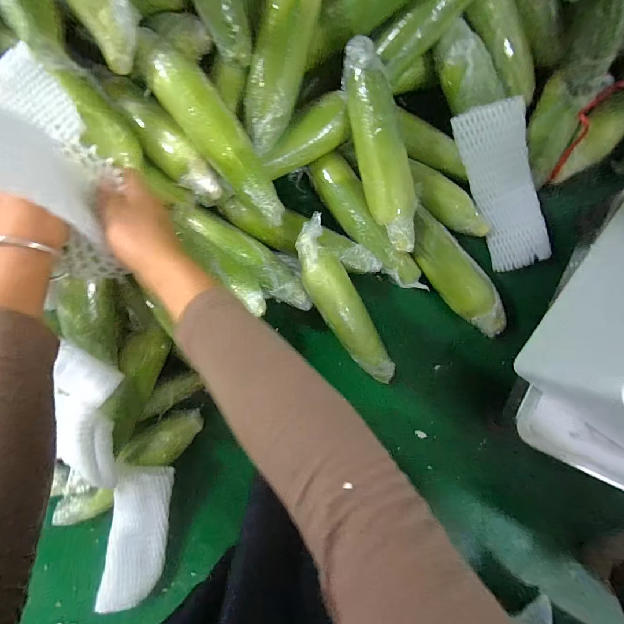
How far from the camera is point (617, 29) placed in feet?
1.248

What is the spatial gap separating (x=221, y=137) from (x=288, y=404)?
28.7 centimetres

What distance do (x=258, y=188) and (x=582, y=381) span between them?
1.173ft

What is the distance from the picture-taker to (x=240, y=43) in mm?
334

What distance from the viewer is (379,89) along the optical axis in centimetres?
35.2

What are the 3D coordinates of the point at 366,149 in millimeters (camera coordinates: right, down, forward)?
(62, -185, 379)

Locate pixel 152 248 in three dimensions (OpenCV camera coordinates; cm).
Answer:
(-13.1, -5.2, 27.3)

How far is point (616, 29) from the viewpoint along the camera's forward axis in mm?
380

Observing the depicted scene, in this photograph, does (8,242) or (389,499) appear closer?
(389,499)

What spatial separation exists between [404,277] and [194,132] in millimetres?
300

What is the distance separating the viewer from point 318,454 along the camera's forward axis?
0.638 feet

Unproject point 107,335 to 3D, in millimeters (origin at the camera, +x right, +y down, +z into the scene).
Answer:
(-222, 25, 360)

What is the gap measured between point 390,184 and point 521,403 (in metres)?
0.299

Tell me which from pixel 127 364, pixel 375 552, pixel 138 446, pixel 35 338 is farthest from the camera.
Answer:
pixel 138 446

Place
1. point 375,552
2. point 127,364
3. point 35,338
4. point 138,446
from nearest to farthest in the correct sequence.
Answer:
1. point 375,552
2. point 35,338
3. point 127,364
4. point 138,446

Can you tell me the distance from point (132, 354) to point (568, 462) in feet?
1.728

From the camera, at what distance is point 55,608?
1.567 feet

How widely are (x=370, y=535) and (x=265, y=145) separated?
38.2 centimetres

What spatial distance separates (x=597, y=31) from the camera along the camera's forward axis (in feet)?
1.262

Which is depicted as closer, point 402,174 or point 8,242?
point 8,242

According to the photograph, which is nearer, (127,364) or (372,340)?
(127,364)

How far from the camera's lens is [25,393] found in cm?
24.1

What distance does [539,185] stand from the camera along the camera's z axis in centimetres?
45.3
